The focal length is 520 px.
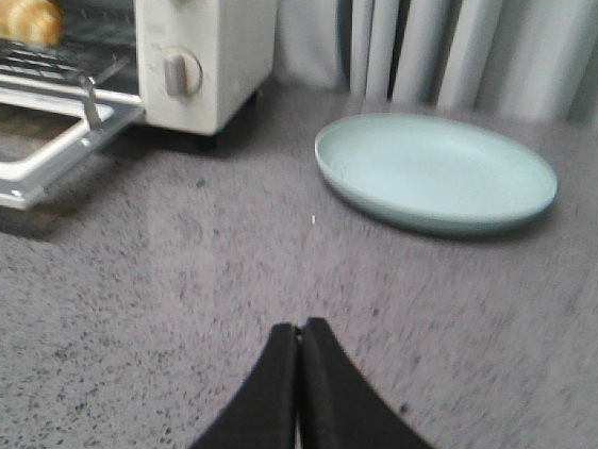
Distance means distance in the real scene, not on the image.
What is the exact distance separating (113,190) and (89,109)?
0.220ft

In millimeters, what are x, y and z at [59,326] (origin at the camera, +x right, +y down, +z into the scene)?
(-125, 53, 275)

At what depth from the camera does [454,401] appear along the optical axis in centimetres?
25.7

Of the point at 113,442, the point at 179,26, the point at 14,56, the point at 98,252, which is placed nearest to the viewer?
the point at 113,442

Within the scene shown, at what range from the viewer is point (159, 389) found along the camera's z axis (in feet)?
0.807

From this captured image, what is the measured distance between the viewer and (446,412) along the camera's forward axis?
0.251m

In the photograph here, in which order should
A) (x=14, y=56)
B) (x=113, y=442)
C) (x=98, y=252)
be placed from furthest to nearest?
(x=14, y=56), (x=98, y=252), (x=113, y=442)

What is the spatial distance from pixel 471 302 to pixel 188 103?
0.274 meters

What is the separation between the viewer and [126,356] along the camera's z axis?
0.262m

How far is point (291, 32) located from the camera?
2.265ft

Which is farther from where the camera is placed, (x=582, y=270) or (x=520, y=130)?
(x=520, y=130)

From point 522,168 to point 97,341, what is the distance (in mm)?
379

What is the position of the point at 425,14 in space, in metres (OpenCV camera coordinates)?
(0.153, -0.255, 0.632)

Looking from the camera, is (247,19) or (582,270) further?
(247,19)

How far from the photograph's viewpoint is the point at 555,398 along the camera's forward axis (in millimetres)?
265

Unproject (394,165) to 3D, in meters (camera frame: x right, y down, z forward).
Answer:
(0.088, -0.055, 0.482)

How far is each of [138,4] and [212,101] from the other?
0.090 meters

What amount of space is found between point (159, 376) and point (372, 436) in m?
0.203

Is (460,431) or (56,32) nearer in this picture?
(460,431)

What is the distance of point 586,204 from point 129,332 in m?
0.395

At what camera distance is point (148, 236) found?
0.354m

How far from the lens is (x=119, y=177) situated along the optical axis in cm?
42.0

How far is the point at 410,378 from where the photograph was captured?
267mm
